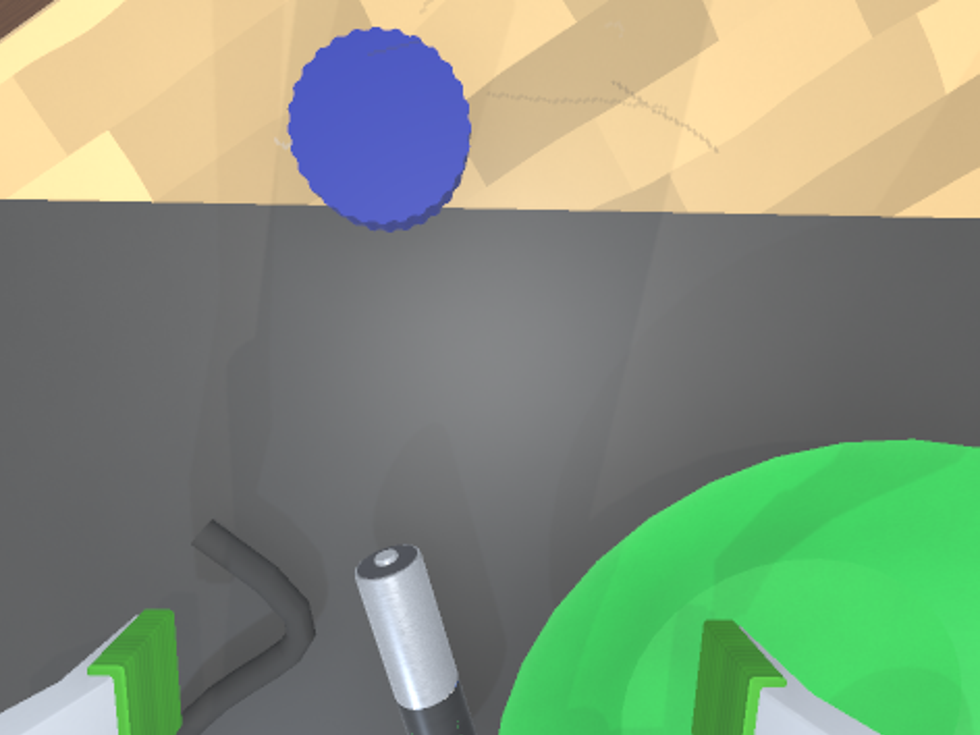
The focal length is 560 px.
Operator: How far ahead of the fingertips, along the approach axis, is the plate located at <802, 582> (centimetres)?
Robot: 1.0
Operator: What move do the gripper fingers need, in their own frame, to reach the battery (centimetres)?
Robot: left by 0.4, up by 0.3 and back by 0.1
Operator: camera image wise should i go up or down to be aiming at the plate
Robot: up
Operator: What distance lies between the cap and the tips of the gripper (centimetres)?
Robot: 10.3
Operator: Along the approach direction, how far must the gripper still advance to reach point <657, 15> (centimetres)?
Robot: 1.3
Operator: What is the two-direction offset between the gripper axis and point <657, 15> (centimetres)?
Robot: right by 4.1 and up by 12.7
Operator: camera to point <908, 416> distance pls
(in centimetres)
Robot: 11.9
